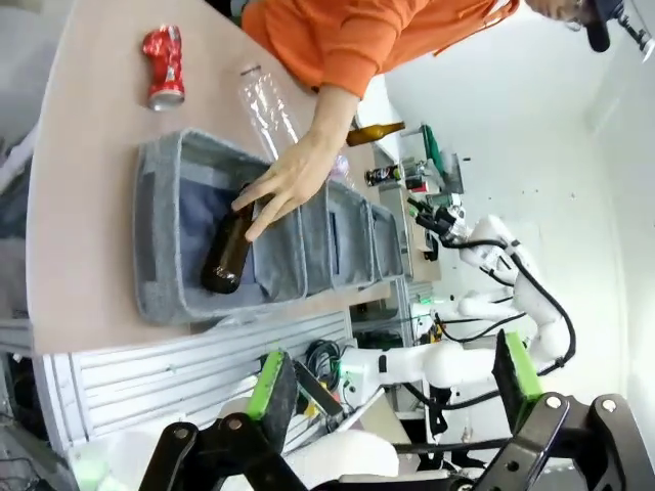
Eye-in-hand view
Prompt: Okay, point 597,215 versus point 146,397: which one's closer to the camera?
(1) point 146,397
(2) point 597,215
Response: (1) point 146,397

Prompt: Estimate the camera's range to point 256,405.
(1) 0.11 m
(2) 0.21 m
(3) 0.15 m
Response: (1) 0.11 m

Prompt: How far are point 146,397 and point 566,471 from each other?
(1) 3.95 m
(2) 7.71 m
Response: (1) 3.95 m

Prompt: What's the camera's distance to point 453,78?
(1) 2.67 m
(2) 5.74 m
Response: (1) 2.67 m

